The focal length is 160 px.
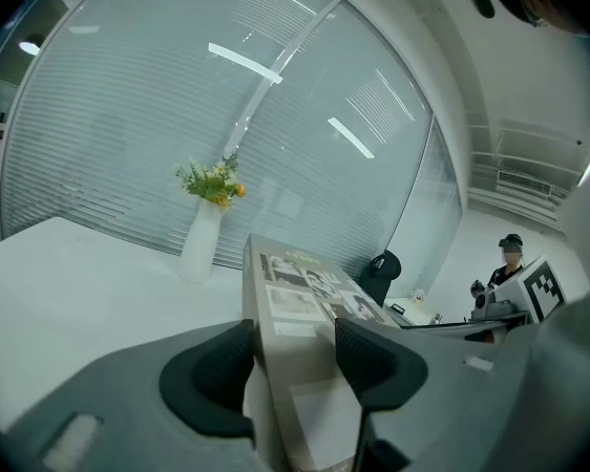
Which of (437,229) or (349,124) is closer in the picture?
(349,124)

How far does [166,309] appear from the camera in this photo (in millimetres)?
265

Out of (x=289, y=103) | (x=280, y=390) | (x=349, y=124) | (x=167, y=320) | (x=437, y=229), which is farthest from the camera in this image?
(x=437, y=229)

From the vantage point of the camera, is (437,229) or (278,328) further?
(437,229)

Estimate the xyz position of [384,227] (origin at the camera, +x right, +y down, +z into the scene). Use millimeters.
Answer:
(590, -63, 970)

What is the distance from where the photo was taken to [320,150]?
0.624 m

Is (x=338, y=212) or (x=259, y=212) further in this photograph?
(x=338, y=212)

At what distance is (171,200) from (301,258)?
521 mm

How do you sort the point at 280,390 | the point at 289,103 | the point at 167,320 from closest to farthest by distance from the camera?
1. the point at 280,390
2. the point at 167,320
3. the point at 289,103

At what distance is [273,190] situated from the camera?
596mm

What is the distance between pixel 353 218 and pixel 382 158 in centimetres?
38.7

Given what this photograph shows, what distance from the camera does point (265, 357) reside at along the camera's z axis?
0.236 ft

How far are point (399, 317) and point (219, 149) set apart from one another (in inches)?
59.19

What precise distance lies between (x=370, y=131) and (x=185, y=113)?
80.6cm

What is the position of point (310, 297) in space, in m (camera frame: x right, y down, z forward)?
(0.012, 0.049, 0.121)

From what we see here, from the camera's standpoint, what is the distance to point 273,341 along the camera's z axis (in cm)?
8.3

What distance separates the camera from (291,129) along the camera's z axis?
1.793 feet

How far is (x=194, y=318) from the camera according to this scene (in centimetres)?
28.9

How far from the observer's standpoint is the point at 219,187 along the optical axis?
13.94 inches

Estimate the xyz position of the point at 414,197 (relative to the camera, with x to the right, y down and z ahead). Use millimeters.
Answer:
(901, -299, 1035)

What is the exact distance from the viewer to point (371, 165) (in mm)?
762

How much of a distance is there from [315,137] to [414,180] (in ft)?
2.862

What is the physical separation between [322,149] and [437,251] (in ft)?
6.999
